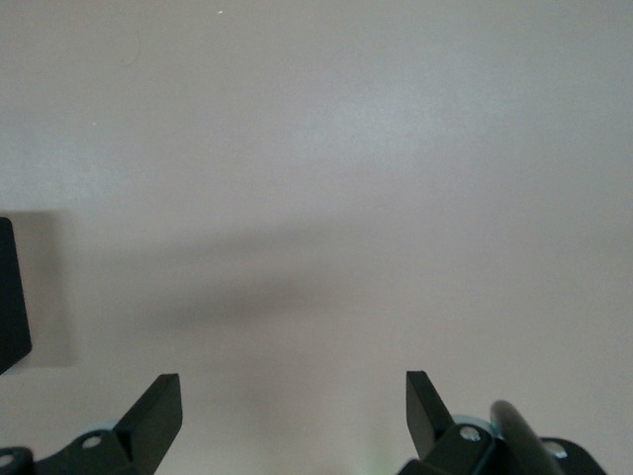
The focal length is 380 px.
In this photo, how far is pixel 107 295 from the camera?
1.982 ft

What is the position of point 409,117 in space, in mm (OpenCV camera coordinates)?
(130, -174, 545)

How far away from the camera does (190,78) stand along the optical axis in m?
0.544

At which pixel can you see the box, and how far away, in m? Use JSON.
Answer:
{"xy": [12, 298], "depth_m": 0.577}

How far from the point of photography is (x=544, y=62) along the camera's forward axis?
20.81 inches

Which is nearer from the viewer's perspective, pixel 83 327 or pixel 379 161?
pixel 379 161

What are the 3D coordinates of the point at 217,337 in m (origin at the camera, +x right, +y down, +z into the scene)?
(-0.163, 0.158, 0.612)

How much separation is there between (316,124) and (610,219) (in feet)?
1.499

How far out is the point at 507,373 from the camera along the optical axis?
609 mm

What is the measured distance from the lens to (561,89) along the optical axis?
1.751 ft

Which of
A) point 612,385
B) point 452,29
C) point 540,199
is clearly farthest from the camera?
point 612,385

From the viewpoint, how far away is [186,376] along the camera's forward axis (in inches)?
24.59

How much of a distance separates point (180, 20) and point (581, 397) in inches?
33.06

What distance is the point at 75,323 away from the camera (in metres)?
0.613

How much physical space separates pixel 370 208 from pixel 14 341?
0.579 m

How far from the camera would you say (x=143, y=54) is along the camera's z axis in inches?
21.28

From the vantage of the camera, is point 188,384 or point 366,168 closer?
point 366,168

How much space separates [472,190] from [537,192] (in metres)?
0.096
